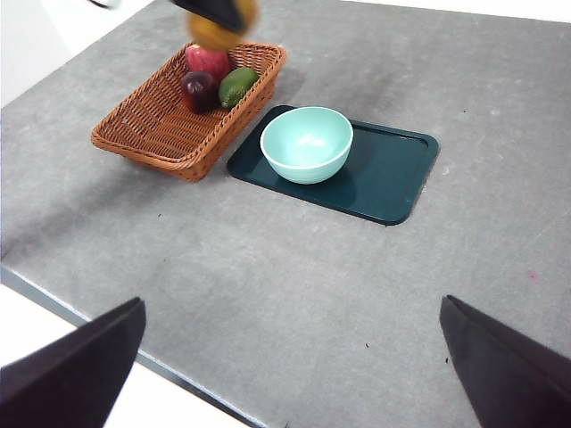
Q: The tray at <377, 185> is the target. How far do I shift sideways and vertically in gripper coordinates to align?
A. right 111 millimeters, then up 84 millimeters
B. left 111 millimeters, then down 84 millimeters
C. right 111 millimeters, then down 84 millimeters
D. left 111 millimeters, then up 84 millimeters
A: C
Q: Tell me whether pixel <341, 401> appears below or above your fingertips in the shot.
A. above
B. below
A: B
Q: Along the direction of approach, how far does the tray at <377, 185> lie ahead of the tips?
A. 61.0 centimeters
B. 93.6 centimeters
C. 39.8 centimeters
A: C
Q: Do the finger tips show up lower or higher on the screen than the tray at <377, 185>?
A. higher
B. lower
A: B
